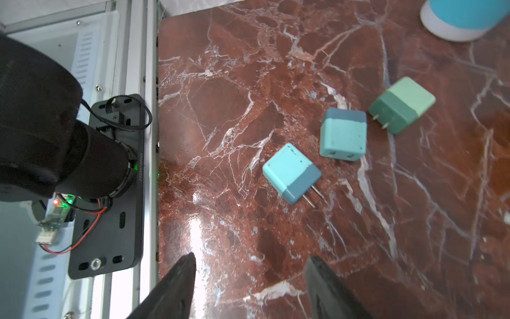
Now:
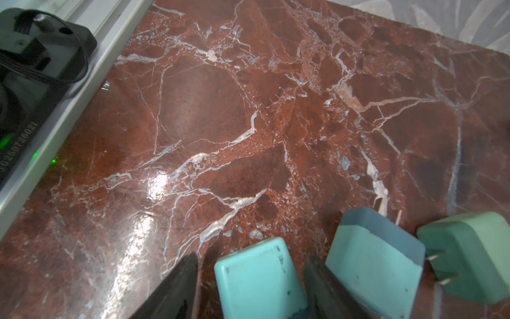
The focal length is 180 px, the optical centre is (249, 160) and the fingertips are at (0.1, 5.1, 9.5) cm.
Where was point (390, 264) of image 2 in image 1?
[348, 128]
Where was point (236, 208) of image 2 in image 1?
[261, 146]
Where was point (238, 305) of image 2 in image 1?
[279, 175]
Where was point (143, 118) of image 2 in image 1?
[189, 126]
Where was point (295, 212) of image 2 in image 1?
[294, 133]
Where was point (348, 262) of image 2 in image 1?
[327, 137]
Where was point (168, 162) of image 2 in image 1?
[215, 141]
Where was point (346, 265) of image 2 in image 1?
[326, 139]
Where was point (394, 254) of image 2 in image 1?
[349, 122]
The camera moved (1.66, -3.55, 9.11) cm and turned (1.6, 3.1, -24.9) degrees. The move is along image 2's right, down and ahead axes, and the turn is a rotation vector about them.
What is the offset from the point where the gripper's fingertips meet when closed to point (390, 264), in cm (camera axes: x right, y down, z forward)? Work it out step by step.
Same point in image 1: (348, 128)
Lens distortion: small, but non-square pixels can throw off triangulation
Depth ≈ 9.8 cm
Right of the camera ≈ 7.7 cm
Down from the camera ≈ 5.3 cm
From the fingertips = (right, down, depth) - fingertips = (7.7, 5.3, 9.8) - (0.1, 5.1, 9.5) = (7.6, 0.2, 0.3) cm
Between the fingers? no
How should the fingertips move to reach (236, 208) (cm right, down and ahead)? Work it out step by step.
Same point in image 1: (261, 146)
Lens distortion: small, but non-square pixels can throw off triangulation
Depth ≈ 12.4 cm
Right of the camera ≈ -0.9 cm
Down from the camera ≈ 3.0 cm
From the fingertips = (right, down, depth) - fingertips = (-0.9, 3.0, 12.4) - (0.1, 5.1, 9.5) = (-1.0, -2.1, 2.9) cm
Between the fingers? no
